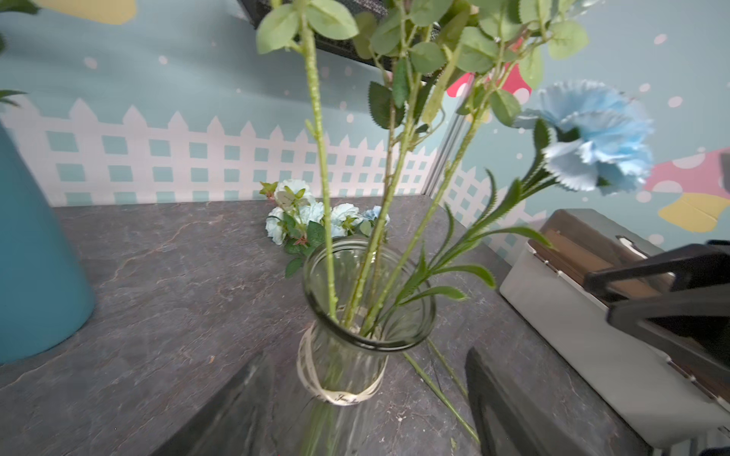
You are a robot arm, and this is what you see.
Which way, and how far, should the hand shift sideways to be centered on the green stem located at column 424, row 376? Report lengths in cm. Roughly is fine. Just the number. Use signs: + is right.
8
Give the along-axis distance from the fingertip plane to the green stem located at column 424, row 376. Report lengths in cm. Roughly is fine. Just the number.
17
